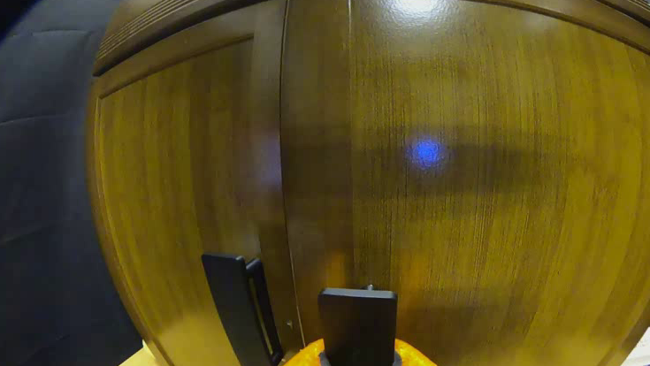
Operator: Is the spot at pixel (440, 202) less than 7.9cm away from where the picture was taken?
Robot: No.
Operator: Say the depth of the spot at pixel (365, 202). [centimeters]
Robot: 13.6
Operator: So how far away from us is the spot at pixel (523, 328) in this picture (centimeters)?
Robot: 11.9
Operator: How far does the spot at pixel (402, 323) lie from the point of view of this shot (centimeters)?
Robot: 14.1
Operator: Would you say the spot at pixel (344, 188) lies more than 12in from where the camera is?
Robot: No.
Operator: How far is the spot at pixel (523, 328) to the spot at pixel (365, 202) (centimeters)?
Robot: 13.4
